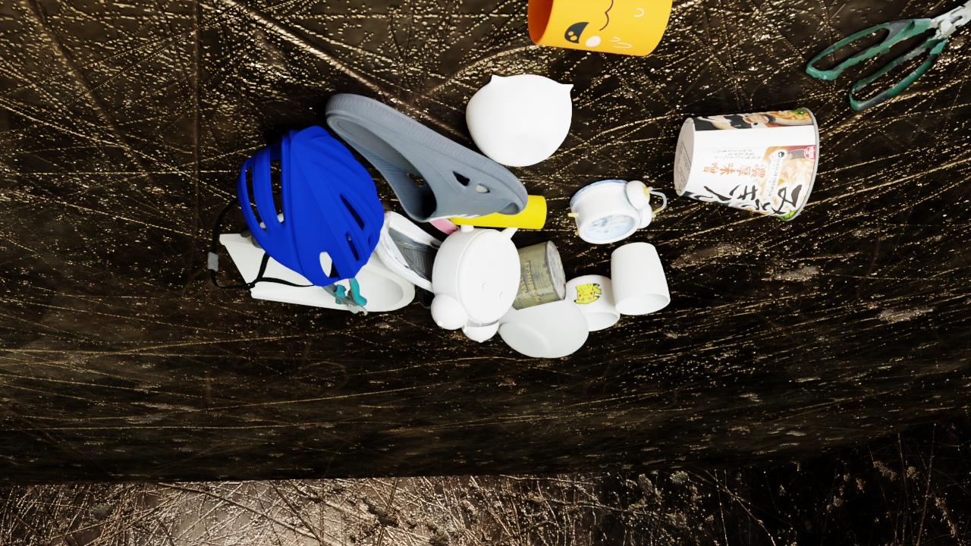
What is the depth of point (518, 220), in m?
0.867
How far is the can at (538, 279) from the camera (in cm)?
102.3
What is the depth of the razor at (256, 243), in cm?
91.1
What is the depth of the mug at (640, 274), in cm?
107.3
